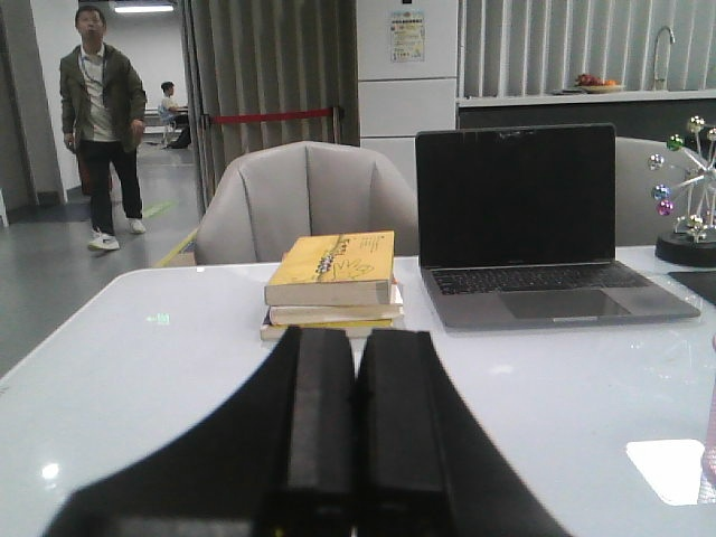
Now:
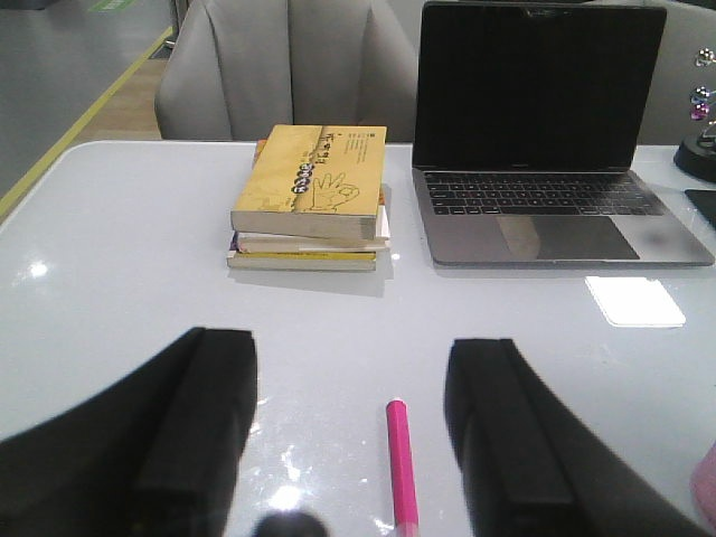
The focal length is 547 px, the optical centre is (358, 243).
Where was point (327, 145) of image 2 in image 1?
[344, 245]
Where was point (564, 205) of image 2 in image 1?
[558, 284]
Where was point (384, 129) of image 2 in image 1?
[392, 233]
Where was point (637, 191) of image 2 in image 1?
[623, 273]
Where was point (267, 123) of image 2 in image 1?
hidden
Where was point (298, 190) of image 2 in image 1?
[321, 271]
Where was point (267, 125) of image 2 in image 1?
hidden
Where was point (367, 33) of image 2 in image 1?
[373, 182]
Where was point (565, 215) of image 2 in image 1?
[560, 290]
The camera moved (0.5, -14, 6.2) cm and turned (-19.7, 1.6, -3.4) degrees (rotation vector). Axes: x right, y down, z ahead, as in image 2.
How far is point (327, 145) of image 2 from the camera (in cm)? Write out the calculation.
Match in image 1: (344, 245)
Lens distortion: small
With the camera's turn undone = (344, 245) rotated by (19.7, -1.6, 3.4) degrees = (333, 48)
Parallax in y = 48 - 145 = -97 px
Pixels from centre = 48 - 243 = -195 px
Depth = (focal length * move down - pixels from centre * move ahead) / parallax = (547 * (-14) - (-195) * 6.2) / (-97) = (-7658 - (-1209)) / (-97) = -6449 / (-97) = 66.5 cm
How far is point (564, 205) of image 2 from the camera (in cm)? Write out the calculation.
Match in image 1: (558, 284)
Lens distortion: small
With the camera's turn undone = (558, 284) rotated by (19.7, -1.6, 3.4) degrees = (549, 105)
Parallax in y = 105 - 205 = -100 px
Pixels from centre = 105 - 243 = -138 px
Depth = (focal length * move down - pixels from centre * move ahead) / parallax = (547 * (-14) - (-138) * 6.2) / (-100) = (-7658 - (-855.6)) / (-100) = -6802.4 / (-100) = 68.0 cm
